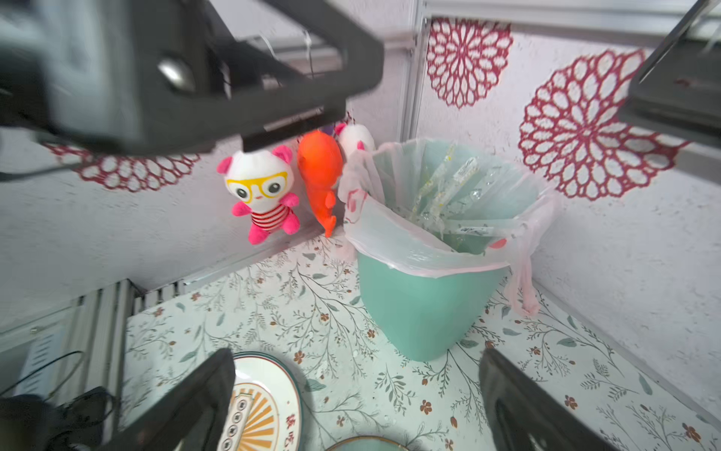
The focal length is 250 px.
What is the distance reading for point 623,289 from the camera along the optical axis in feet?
1.394

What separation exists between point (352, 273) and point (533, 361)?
345mm

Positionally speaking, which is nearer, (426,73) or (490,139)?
(490,139)

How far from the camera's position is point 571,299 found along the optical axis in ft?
1.647

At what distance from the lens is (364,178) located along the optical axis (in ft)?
1.065

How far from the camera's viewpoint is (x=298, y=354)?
0.422m

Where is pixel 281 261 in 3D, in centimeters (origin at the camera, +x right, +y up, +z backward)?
(-17.3, -8.4, -57.2)

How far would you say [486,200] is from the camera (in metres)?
0.362

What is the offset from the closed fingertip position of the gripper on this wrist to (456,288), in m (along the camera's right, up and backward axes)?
(0.099, -0.013, -0.160)

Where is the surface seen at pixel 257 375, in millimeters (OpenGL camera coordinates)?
(-156, -223, -389)

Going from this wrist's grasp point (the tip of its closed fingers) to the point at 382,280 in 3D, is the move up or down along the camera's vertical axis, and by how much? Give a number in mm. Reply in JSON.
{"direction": "down", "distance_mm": 24}

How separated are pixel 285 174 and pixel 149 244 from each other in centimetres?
32.7

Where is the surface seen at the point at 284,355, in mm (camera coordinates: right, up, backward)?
(-122, -210, -421)

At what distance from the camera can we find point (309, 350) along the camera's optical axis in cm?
42.8

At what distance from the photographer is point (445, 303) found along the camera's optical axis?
10.89 inches

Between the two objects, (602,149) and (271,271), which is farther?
(271,271)

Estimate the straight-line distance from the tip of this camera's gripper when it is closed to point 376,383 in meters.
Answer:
0.350

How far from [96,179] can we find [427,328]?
1.887ft

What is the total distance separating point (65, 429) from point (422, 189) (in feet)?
1.884

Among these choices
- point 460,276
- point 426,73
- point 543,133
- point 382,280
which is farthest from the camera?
point 426,73

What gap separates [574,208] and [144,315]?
0.815m

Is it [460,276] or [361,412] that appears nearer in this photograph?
[460,276]

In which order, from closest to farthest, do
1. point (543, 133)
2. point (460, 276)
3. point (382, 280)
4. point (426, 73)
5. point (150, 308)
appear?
point (460, 276), point (382, 280), point (543, 133), point (150, 308), point (426, 73)

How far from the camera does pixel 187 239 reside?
56.3 cm

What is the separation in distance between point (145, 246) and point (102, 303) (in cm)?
12.1

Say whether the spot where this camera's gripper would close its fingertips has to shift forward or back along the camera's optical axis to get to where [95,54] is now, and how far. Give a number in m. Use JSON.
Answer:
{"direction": "back", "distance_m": 0.041}

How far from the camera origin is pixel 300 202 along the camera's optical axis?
58.9 cm
